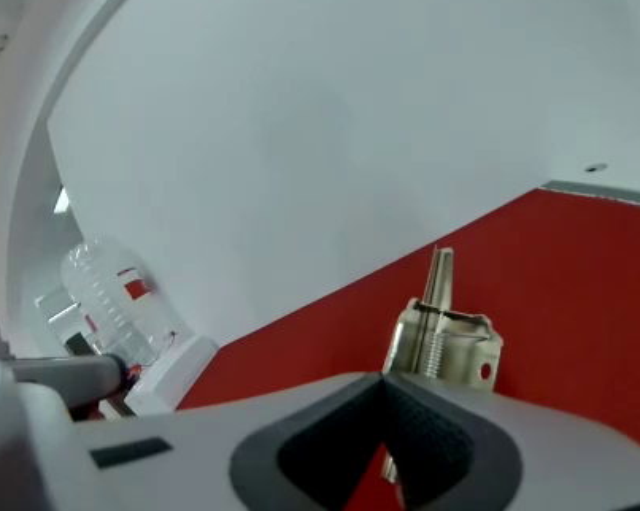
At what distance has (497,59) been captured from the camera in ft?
1.306

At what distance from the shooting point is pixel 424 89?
47.8 centimetres

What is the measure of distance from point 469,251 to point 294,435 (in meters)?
0.488

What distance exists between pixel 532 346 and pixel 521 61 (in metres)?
0.708

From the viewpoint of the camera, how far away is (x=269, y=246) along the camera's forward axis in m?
0.694

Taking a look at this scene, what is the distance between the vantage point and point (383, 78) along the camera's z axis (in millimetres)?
494

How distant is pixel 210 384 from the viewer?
2.023 ft

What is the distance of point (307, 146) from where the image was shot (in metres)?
0.589

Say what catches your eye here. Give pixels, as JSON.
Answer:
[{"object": "clear plastic bottle", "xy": [119, 295]}]

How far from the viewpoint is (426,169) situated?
0.538 m

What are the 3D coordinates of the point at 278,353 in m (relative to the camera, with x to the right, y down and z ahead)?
(-0.102, 0.226, 0.551)

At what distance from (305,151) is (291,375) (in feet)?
1.682

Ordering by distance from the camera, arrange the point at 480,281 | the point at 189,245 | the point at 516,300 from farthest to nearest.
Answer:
the point at 189,245 → the point at 480,281 → the point at 516,300

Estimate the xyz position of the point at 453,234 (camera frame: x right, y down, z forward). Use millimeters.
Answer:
(340, -56, 552)

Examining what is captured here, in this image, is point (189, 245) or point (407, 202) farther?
point (189, 245)

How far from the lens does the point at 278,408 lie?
0.072 m

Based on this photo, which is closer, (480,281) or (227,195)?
(480,281)

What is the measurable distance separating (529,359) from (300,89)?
2.297ft
